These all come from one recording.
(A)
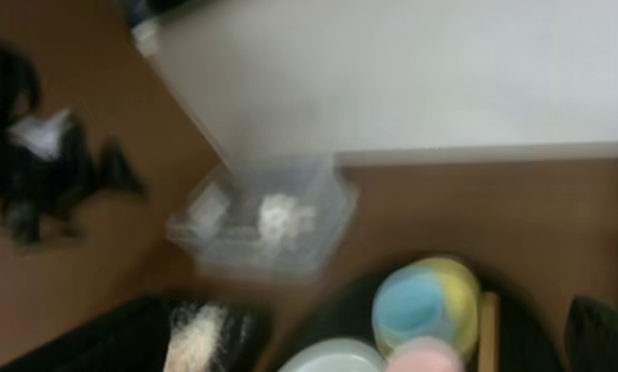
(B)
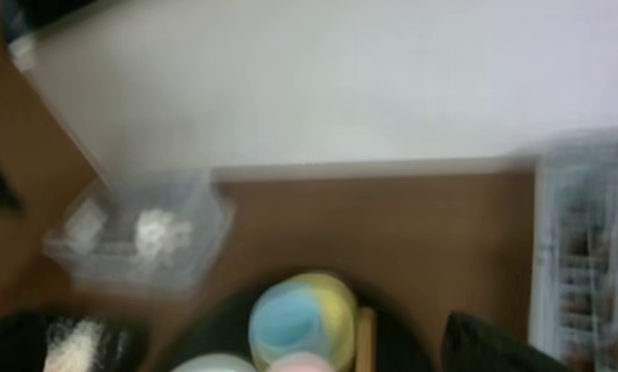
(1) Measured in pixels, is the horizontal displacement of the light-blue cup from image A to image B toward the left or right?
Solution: left
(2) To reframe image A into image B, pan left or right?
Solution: right
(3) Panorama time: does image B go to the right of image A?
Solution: yes
